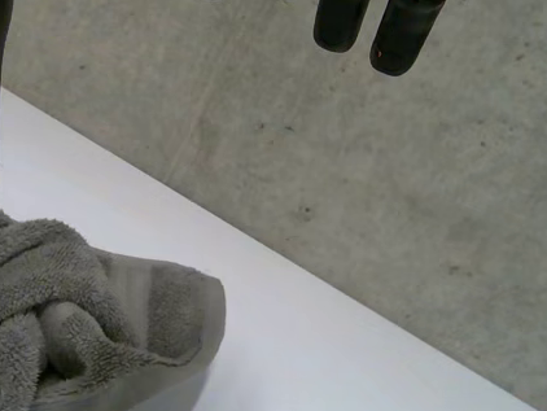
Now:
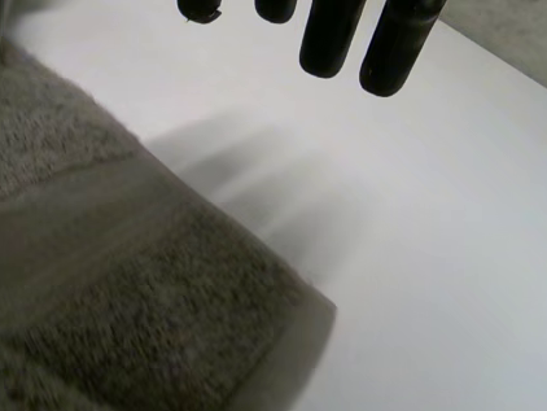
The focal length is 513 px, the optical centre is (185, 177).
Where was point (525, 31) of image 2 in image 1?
[306, 242]
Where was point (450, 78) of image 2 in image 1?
[257, 294]
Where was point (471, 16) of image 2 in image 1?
[267, 231]
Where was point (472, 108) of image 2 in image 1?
[275, 321]
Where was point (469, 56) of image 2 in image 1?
[270, 267]
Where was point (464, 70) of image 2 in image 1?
[267, 283]
